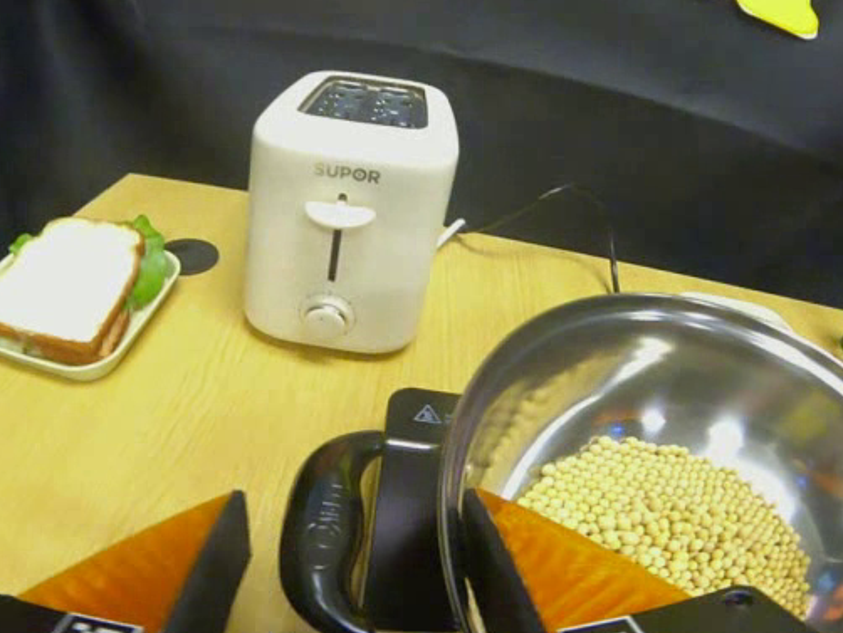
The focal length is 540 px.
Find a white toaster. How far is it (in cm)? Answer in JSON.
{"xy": [356, 131], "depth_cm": 31.8}
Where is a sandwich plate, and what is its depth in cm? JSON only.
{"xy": [81, 375], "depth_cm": 34.2}
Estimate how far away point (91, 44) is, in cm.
53.1
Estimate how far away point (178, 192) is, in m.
0.610
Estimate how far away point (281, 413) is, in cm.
35.9
